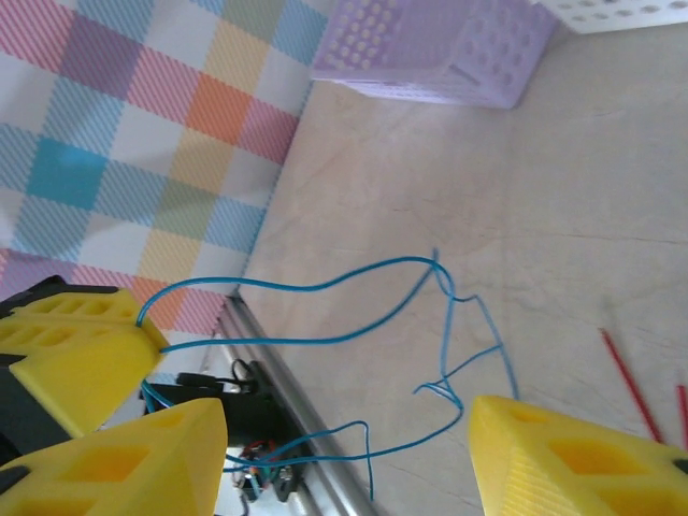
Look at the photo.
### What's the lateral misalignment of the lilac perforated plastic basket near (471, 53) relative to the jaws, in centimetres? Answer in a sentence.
Taken left-right from the claw, the lilac perforated plastic basket near (471, 53) is located 8.7 cm to the right.

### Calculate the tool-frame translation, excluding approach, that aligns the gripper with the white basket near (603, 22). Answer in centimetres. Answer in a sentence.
Move the gripper 16.4 cm to the right and 9.0 cm up.

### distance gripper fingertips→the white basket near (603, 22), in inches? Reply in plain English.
Straight-line range from the fingertips to the white basket near (603, 22): 11.8 in.

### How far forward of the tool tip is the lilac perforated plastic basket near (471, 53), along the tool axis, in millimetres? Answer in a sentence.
Ignoring sideways offset, the lilac perforated plastic basket near (471, 53) is ahead of the fingertips along the tool axis by 249 mm.

